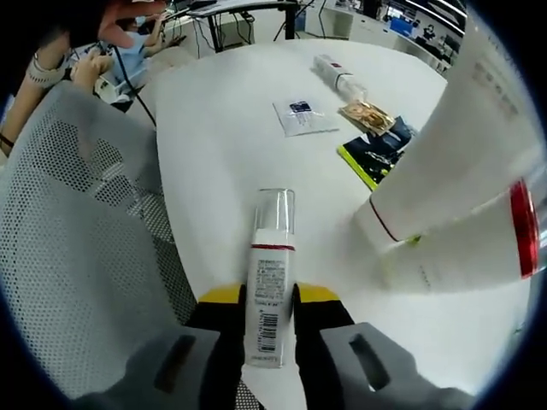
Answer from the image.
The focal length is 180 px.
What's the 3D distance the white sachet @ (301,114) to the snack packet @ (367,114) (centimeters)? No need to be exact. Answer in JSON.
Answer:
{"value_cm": 9}
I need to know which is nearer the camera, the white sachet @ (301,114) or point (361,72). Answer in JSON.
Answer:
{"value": "white sachet @ (301,114)"}
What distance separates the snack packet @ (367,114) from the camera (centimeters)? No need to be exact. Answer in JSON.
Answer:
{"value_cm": 19}
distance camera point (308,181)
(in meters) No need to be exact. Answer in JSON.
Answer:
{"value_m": 0.16}
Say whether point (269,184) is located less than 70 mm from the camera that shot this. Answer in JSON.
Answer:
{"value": false}
